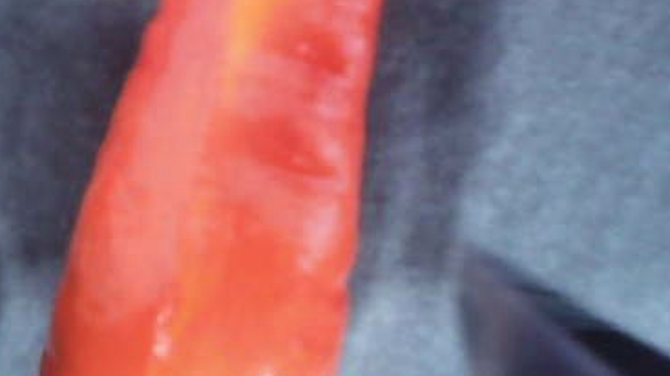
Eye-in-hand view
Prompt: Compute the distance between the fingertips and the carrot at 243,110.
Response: 3.7 cm.

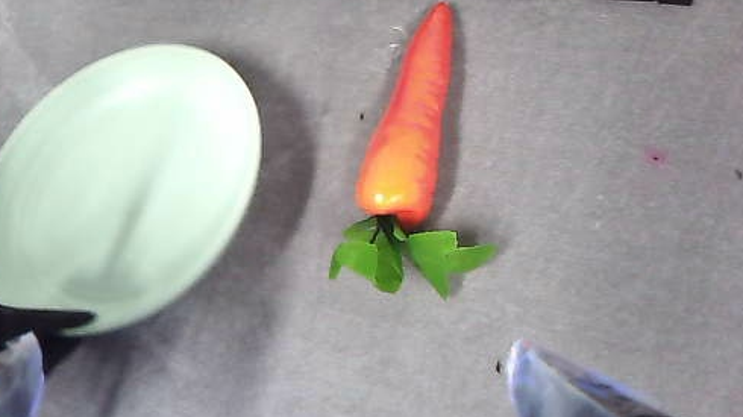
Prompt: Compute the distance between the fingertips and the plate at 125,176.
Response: 33.5 cm.

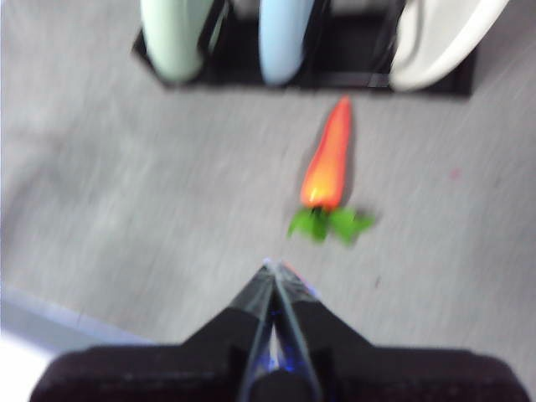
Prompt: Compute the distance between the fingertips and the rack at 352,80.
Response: 34.8 cm.

